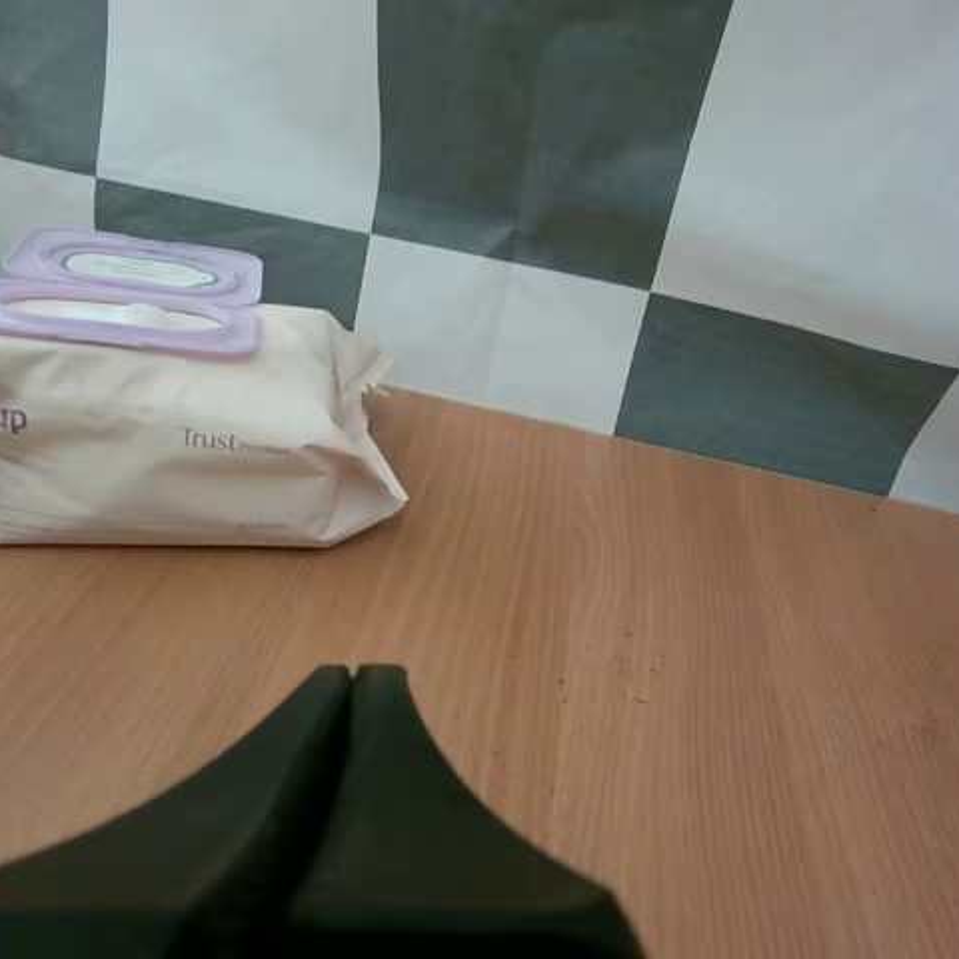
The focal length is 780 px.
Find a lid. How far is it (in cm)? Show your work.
Location: (62, 254)
Endpoints: (14, 248), (260, 282)
Size in the image = √((260 − 14)² + (282 − 248)²) = 248 px
Physical size ≈ 10.9 cm
Distance = focal length × physical size / size in the image = 780 × 10.9 / 248 = 34.3 cm
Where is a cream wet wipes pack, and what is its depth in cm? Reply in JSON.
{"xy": [56, 410], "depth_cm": 27.5}
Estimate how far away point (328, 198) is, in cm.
42.3
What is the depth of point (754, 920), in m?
0.22
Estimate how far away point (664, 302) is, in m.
0.41
